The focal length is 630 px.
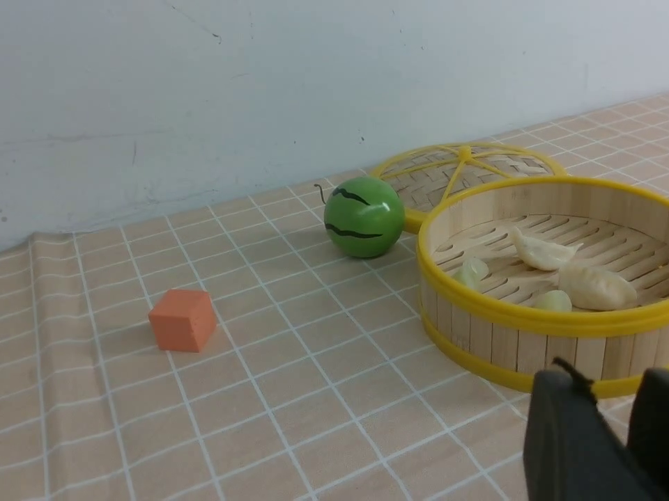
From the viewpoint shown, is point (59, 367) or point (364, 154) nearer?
point (59, 367)

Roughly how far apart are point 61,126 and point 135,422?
356 millimetres

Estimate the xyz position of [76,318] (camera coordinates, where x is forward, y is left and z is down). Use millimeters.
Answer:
(560, 225, 59)

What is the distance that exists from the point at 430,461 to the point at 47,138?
507 millimetres

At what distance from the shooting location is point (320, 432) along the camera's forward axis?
41.4 centimetres

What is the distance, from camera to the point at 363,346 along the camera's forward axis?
486mm

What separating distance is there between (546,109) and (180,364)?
0.629m

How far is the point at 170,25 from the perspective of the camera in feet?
2.136

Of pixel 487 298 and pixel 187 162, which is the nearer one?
pixel 487 298

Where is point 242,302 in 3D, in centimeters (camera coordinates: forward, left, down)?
(55.7, 8.1, 4.6)

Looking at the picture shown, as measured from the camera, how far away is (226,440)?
418 mm

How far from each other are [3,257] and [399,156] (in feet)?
1.451

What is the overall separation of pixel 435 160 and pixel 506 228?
6.48 inches

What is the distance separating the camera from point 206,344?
0.510 metres

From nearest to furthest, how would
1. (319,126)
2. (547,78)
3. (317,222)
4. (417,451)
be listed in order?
(417,451)
(317,222)
(319,126)
(547,78)

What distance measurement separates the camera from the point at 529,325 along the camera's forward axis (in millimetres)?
396

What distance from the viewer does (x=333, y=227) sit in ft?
1.901

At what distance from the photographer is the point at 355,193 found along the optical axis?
22.25 inches

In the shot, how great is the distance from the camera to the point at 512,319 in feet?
1.312

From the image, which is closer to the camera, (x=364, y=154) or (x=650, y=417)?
(x=650, y=417)

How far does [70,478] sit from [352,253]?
11.67 inches

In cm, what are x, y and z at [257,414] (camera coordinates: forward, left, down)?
(43.5, 5.3, 11.3)

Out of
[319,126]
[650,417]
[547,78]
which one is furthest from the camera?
[547,78]
